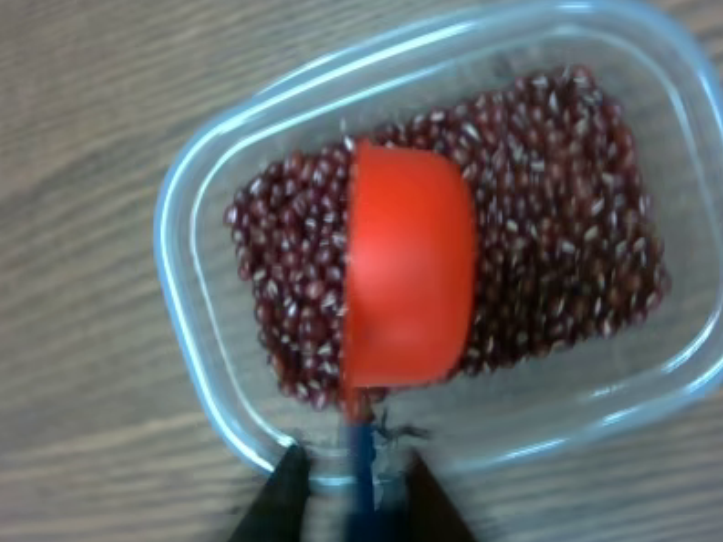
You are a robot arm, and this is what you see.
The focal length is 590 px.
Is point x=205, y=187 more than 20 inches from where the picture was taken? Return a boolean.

False

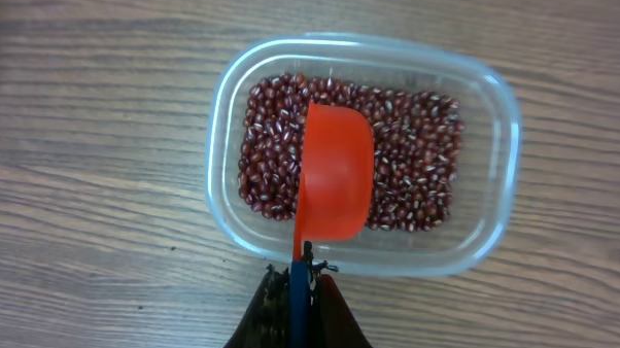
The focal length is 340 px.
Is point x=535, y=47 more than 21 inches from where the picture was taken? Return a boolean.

False

